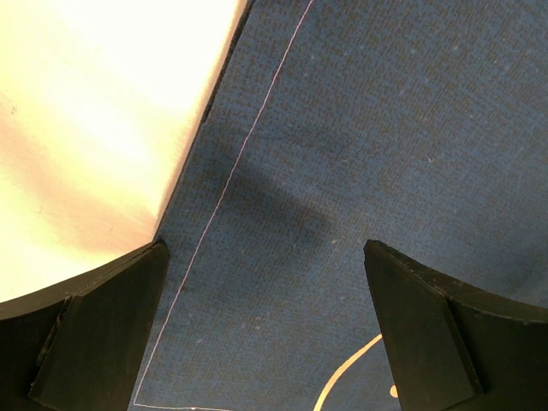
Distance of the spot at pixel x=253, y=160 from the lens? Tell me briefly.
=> About 14.5 cm.
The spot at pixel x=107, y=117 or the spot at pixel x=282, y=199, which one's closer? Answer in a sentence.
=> The spot at pixel x=107, y=117 is closest.
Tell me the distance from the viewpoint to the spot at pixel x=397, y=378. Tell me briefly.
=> Maybe 10.7 cm.
